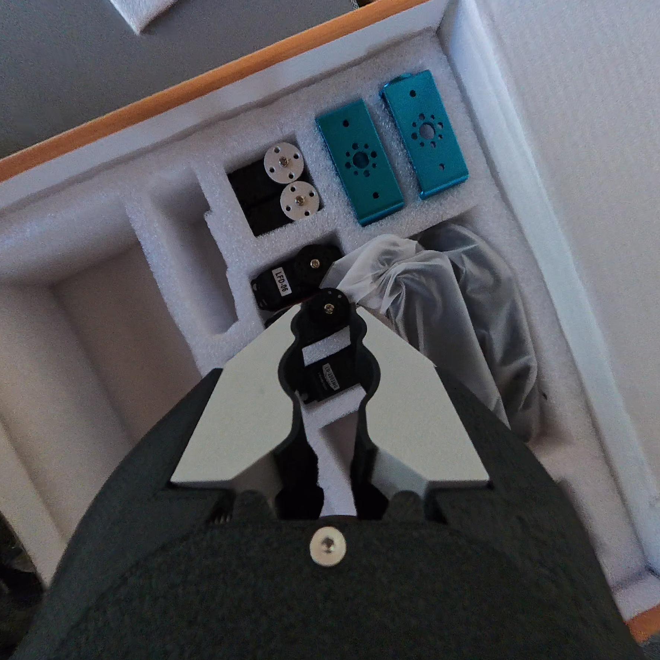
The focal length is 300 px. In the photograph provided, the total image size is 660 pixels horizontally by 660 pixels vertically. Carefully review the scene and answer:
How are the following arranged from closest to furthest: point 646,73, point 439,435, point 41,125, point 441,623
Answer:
point 441,623, point 439,435, point 646,73, point 41,125

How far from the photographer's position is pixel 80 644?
0.039 m

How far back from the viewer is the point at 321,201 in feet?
0.515

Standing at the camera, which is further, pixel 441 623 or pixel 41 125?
pixel 41 125

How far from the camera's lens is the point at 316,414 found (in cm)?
15.9

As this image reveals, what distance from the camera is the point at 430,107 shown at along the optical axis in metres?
0.150

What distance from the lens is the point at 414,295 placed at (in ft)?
0.503

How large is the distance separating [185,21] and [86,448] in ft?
0.956

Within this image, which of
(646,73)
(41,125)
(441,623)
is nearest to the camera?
(441,623)

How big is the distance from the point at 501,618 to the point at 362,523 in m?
0.022

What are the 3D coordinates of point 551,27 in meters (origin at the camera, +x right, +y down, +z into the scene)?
(0.096, -0.130, 0.133)

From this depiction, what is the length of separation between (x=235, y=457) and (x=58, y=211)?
0.157 metres

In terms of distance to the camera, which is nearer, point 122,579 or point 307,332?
point 122,579

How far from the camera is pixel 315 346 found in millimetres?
157

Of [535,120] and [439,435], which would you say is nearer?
[439,435]

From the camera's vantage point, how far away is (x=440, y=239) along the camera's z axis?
162 millimetres

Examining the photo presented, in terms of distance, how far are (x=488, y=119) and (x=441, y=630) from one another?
0.187 m

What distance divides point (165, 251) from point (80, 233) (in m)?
0.048

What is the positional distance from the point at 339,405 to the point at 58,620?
125 mm

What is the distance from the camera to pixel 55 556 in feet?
0.471

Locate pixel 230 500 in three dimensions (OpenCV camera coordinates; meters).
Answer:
(-0.021, 0.035, 0.062)

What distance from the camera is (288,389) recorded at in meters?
0.088

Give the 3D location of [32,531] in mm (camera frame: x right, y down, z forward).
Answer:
(-141, 96, 142)
